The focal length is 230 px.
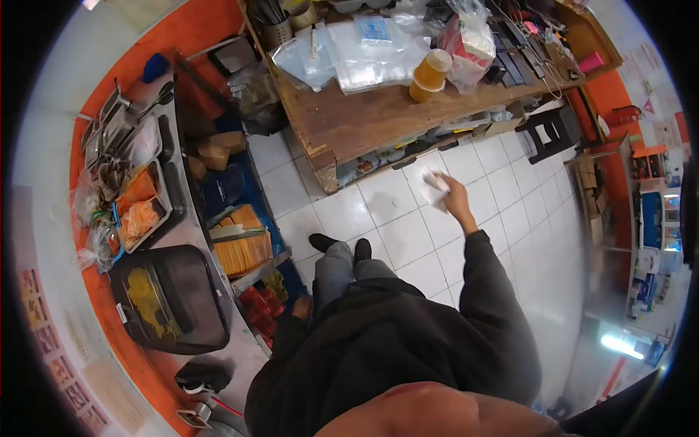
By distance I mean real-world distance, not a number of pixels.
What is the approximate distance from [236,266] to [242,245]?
0.12m

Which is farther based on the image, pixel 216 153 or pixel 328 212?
pixel 328 212

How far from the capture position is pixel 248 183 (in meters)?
1.20

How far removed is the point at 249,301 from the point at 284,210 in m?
0.63

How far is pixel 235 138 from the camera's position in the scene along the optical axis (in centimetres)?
111.5

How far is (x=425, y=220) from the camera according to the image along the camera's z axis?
143.8cm

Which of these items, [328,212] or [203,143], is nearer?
[203,143]

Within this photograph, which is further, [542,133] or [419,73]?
[542,133]

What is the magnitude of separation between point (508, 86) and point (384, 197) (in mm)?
991

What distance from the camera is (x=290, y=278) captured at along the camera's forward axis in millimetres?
1216

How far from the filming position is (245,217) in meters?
1.13

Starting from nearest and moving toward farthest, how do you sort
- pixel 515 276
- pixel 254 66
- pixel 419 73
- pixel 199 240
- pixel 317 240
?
1. pixel 419 73
2. pixel 199 240
3. pixel 254 66
4. pixel 317 240
5. pixel 515 276

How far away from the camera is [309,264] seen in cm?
134.9

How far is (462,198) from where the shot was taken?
0.52m

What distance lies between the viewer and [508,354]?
6.81 inches

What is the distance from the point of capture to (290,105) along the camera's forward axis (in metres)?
0.56

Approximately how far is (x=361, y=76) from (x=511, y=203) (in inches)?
64.27

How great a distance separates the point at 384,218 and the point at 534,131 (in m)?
1.59

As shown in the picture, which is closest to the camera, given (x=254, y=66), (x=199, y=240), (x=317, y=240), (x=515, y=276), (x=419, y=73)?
(x=419, y=73)

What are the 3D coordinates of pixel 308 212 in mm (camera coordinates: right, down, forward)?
(-294, -4, 1387)

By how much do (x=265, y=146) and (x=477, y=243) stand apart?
1.39m

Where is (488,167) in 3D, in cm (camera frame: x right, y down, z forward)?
(102.9, -34.9, 149.6)

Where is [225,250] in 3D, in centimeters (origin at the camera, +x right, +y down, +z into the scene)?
(-67.5, 19.4, 101.9)
